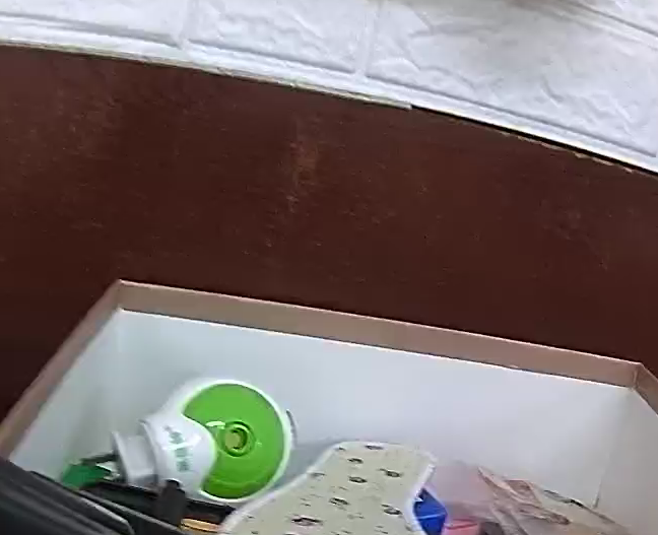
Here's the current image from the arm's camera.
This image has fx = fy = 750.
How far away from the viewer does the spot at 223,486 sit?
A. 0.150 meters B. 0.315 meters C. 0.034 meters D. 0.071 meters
B
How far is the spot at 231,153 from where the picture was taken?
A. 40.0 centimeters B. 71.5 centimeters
A
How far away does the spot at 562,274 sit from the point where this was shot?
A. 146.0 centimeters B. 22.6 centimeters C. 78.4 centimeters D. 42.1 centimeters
D
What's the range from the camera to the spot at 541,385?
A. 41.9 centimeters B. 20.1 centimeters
A
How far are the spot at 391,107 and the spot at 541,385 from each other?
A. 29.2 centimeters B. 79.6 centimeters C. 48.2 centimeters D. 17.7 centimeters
D
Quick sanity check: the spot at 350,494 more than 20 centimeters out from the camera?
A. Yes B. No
A
